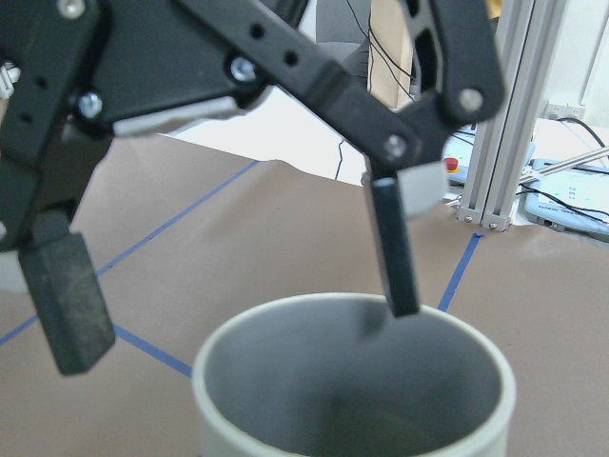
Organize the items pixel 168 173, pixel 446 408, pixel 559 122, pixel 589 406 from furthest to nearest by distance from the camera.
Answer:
pixel 559 122 > pixel 168 173 > pixel 589 406 > pixel 446 408

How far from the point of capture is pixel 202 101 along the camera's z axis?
97mm

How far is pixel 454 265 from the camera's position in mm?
546

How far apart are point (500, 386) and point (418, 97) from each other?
0.081 meters

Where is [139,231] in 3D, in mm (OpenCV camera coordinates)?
(-238, 7, 630)

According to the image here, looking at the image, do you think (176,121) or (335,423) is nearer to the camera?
(176,121)

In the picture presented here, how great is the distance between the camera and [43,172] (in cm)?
9.8

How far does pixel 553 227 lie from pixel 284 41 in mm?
797

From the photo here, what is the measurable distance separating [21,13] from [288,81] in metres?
0.059

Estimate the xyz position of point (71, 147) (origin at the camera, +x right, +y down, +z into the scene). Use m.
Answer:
(-0.055, -0.019, 0.104)

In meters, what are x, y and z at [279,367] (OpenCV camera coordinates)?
(-0.009, 0.050, 0.158)

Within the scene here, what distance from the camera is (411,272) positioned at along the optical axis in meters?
0.113

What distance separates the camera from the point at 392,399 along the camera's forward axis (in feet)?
0.517

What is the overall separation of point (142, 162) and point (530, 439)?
723 millimetres

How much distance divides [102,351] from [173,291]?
42.0 centimetres

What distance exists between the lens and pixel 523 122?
0.508m

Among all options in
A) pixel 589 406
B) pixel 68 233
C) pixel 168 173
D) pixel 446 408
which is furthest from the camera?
pixel 168 173

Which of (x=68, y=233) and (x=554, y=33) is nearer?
(x=68, y=233)

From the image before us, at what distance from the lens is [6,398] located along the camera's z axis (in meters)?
0.416

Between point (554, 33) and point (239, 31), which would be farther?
point (554, 33)

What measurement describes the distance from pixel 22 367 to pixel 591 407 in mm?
542

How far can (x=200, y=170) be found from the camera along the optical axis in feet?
2.535

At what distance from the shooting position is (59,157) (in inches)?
3.98
